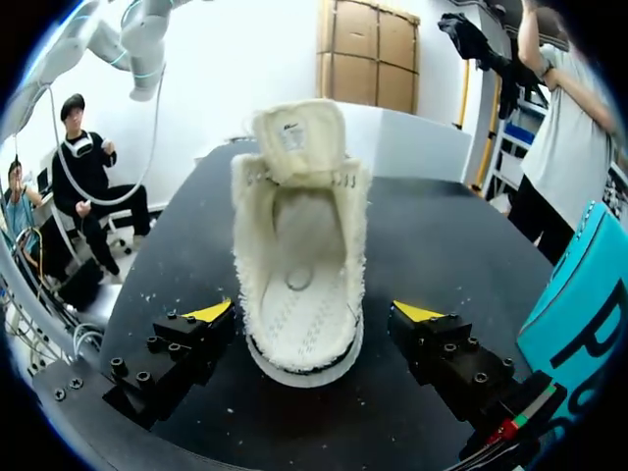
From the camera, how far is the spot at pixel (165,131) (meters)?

1.185m or so.

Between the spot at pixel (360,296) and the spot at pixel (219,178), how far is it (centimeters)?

Close to 36.5cm.

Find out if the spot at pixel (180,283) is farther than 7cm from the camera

yes

